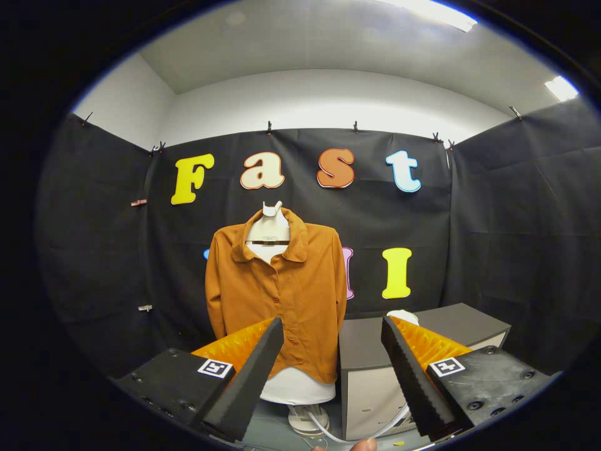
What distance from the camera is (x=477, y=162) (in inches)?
30.72

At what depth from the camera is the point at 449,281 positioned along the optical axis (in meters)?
0.884

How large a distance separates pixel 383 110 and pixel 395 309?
1415 mm

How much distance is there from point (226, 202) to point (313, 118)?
0.757m

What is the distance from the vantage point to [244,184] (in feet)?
3.344

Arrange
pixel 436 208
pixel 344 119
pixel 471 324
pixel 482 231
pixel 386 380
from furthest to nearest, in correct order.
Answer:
pixel 344 119
pixel 436 208
pixel 482 231
pixel 471 324
pixel 386 380

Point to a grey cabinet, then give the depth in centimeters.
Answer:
(367, 350), 41.3 centimeters

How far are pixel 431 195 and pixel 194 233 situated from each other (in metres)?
1.301

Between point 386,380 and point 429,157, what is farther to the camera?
point 429,157

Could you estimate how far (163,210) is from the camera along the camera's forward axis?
1001 mm

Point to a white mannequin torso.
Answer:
(297, 387)

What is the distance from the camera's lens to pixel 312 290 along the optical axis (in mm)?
543

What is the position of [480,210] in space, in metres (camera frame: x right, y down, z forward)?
(0.929, -0.109, 0.765)

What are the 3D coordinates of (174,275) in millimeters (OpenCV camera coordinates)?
(-706, 295, 946)

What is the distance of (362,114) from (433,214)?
836 mm

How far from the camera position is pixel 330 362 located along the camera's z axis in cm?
47.9

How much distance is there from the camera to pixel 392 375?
30.7 cm

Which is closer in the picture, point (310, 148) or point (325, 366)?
point (325, 366)

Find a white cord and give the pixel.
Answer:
(328, 433)

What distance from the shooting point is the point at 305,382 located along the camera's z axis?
0.475 meters

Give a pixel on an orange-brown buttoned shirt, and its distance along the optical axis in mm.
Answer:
(277, 289), 549 mm
